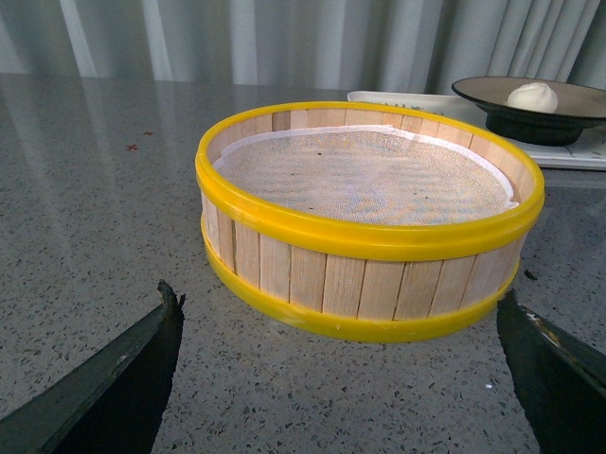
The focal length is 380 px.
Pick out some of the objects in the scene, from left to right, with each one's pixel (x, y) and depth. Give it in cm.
- yellow bamboo steamer basket: [358, 282], 17.3 cm
- white bun: [534, 96], 43.8 cm
- white tray: [589, 151], 45.9 cm

